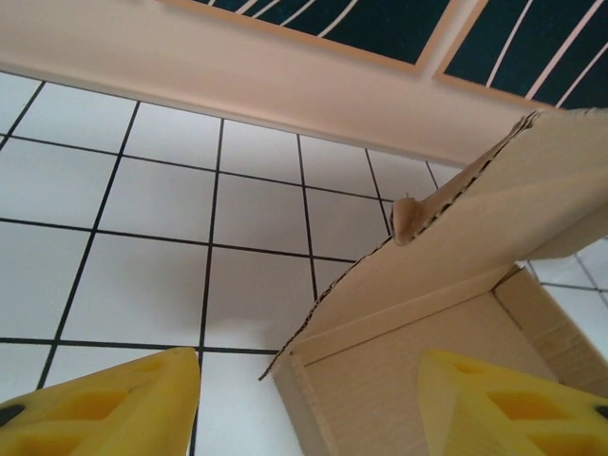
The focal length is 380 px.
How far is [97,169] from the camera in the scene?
0.365 meters

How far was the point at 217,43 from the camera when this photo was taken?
441mm

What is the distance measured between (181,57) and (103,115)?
11.7cm

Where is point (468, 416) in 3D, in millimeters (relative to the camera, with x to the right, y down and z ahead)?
(30, 34, 68)

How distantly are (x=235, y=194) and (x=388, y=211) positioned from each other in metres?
0.186

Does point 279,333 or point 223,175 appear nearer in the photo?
point 279,333

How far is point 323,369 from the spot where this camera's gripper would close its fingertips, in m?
0.227

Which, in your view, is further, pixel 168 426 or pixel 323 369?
pixel 323 369

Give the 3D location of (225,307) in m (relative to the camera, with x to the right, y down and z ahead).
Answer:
(-0.064, 0.065, 0.316)

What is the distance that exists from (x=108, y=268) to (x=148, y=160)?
5.36 inches

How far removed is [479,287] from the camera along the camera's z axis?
386mm

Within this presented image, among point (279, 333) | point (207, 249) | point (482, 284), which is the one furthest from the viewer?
point (482, 284)

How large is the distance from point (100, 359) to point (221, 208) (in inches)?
6.91

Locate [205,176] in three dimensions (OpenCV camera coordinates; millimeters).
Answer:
(-103, -58, 403)

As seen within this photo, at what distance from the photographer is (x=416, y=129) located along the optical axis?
556 millimetres

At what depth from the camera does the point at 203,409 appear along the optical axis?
26.2cm

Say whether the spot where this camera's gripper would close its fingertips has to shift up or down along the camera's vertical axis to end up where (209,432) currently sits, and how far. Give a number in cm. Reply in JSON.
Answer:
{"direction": "down", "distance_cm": 10.4}

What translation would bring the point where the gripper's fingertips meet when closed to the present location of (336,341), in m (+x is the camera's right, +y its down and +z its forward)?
(0.026, 0.055, 0.207)

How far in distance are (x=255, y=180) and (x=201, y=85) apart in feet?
0.523

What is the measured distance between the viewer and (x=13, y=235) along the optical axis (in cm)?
29.9

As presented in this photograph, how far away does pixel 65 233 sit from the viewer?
1.029ft

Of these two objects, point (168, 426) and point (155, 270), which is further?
point (155, 270)

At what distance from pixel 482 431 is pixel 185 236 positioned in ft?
1.045

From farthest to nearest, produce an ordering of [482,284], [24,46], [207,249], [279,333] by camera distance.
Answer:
[24,46], [482,284], [207,249], [279,333]

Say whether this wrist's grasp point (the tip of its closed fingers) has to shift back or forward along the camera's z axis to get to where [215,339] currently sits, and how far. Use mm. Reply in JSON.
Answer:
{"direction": "forward", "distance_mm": 203}

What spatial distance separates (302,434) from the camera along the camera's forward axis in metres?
0.259

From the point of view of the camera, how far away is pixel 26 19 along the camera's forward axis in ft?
1.331
